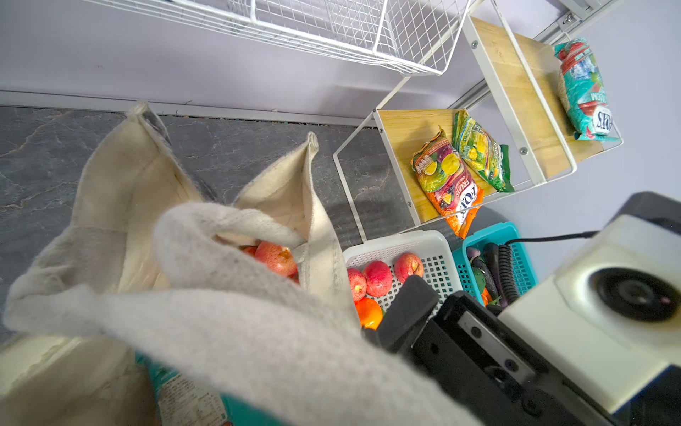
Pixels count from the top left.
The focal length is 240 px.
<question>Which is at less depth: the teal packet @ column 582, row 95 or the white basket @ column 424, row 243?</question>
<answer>teal packet</answer>
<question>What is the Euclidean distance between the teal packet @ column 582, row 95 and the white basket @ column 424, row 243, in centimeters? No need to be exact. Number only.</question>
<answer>31</answer>
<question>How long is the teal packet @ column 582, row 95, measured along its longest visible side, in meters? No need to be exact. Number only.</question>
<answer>0.13</answer>
